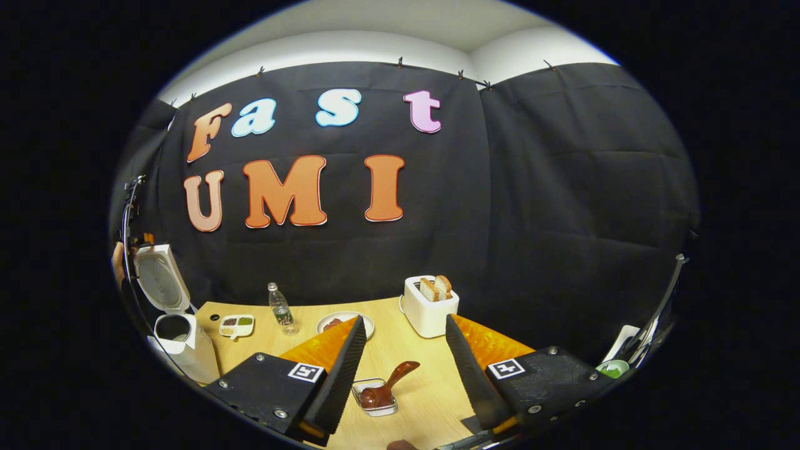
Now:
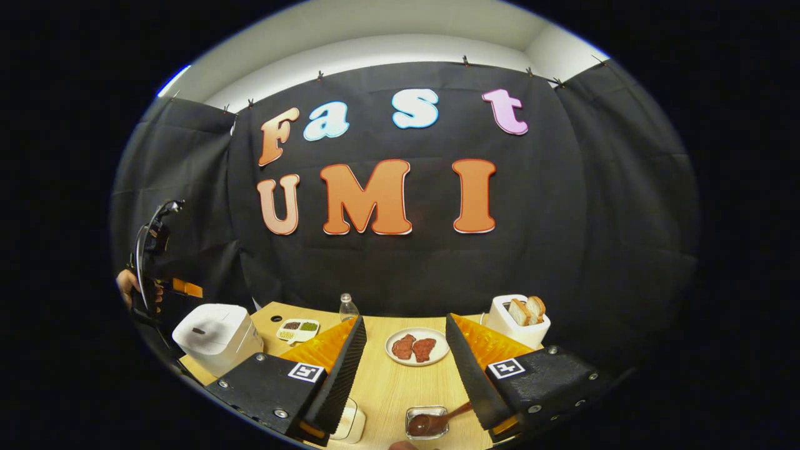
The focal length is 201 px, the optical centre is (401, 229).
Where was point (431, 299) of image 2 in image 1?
[347, 284]
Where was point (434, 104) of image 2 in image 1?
[356, 103]
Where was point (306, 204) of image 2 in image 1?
[229, 200]
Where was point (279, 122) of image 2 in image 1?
[211, 117]
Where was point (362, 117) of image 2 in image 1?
[288, 114]
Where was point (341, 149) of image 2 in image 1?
[264, 145]
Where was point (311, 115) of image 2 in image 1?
[241, 112]
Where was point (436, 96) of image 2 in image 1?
[360, 96]
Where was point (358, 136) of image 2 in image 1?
[281, 133]
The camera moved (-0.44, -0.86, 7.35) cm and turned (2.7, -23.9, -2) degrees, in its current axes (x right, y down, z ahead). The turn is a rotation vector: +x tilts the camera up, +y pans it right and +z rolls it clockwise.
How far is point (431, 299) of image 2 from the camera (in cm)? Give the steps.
Match in image 1: (347, 284)
Lens distortion: too large to triangulate
Estimated depth ≈ 77.7 cm
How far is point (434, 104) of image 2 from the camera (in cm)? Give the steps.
Match in image 1: (356, 103)
Lens distortion: too large to triangulate
Estimated depth ≈ 65.9 cm
